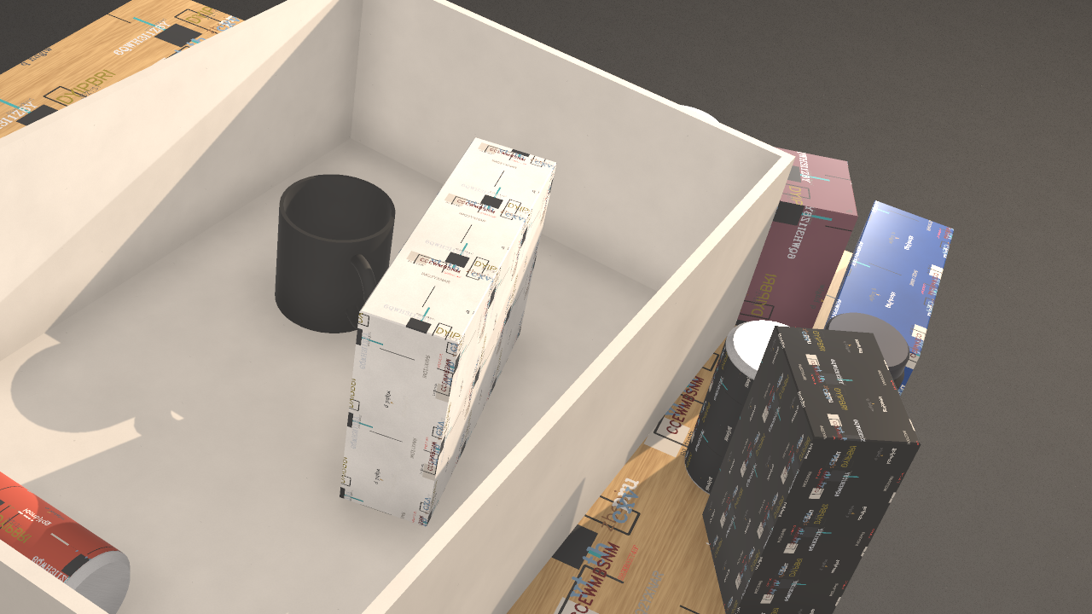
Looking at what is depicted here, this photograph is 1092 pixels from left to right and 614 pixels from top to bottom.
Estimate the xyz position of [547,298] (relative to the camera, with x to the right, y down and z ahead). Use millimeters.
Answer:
(1, -7, 1035)

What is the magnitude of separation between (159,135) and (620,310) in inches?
15.09

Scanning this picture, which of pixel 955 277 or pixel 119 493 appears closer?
pixel 119 493

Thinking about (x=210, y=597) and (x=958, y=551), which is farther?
(x=958, y=551)

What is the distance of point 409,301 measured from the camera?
0.749 meters

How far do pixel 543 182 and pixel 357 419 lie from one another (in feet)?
0.687

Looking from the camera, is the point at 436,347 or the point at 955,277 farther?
the point at 955,277

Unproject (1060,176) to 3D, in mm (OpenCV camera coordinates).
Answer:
(1204, -307, 2973)

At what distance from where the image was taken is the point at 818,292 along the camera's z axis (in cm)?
102.7

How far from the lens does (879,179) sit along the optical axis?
9.245 ft

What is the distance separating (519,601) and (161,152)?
0.419 metres

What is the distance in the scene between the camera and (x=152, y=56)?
121.5cm

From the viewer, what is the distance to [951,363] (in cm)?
235.6

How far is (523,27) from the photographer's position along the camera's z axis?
10.069 ft

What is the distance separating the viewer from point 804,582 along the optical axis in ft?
2.592

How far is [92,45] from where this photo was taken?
121.1 centimetres

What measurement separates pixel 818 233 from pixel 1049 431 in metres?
1.464
